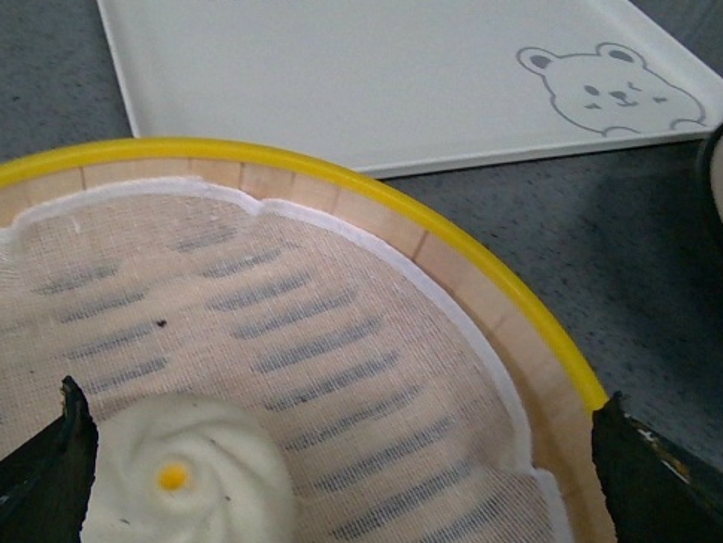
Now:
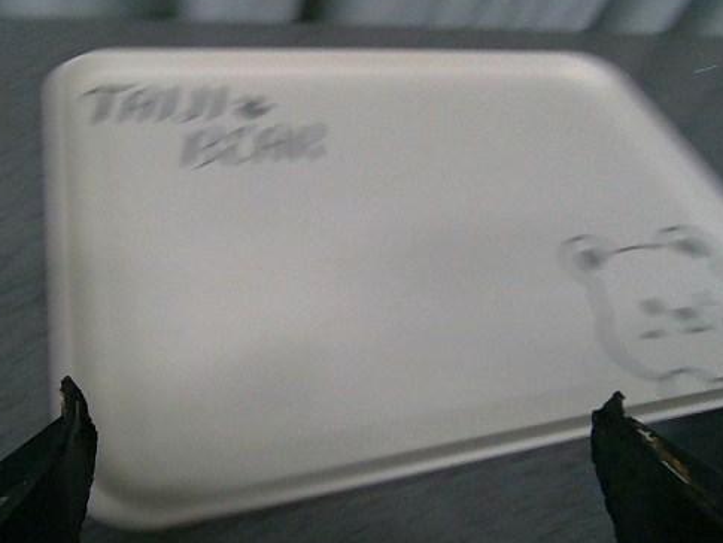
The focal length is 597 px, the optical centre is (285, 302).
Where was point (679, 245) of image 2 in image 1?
[611, 54]
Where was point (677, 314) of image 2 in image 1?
[613, 94]
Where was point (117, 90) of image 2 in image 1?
out of view
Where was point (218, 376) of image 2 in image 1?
[252, 123]
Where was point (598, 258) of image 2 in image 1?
[548, 60]
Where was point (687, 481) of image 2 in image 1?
on the gripper
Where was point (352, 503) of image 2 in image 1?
hidden
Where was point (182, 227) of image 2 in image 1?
[206, 35]
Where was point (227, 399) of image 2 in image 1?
[261, 135]
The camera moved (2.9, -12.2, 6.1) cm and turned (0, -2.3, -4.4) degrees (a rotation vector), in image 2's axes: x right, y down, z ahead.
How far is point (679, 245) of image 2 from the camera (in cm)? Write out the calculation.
In image 1: (611, 54)
Lens distortion: small
Corrected for the turn = (611, 54) rotated by (0, 2.3, 4.4) degrees = (662, 75)
Parallax in y = 75 - 245 = -170 px
Pixels from centre = 75 - 302 = -227 px
Depth = (focal length × move down - pixels from centre × move ahead) / parallax = (597 × (-12.2) - (-227) × 6.1) / (-170) = (-7283.4 - (-1384.7)) / (-170) = -5898.7 / (-170) = 34.7 cm
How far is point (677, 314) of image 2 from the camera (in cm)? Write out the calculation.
In image 1: (613, 94)
Lens distortion: small
Corrected for the turn = (613, 94) rotated by (0, 2.3, 4.4) degrees = (660, 116)
Parallax in y = 116 - 314 = -198 px
Pixels from centre = 116 - 302 = -186 px
Depth = (focal length × move down - pixels from centre × move ahead) / parallax = (597 × (-12.2) - (-186) × 6.1) / (-198) = (-7283.4 - (-1134.6)) / (-198) = -6148.8 / (-198) = 31.1 cm
